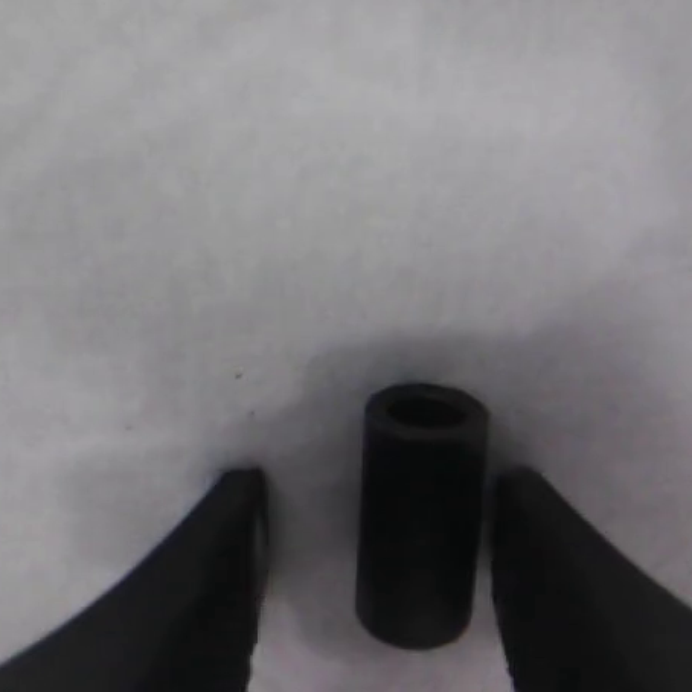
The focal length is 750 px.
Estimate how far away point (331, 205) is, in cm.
11.1
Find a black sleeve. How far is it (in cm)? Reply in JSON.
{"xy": [421, 526], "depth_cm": 10.6}
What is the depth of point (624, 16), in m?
0.10
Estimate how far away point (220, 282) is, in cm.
11.4
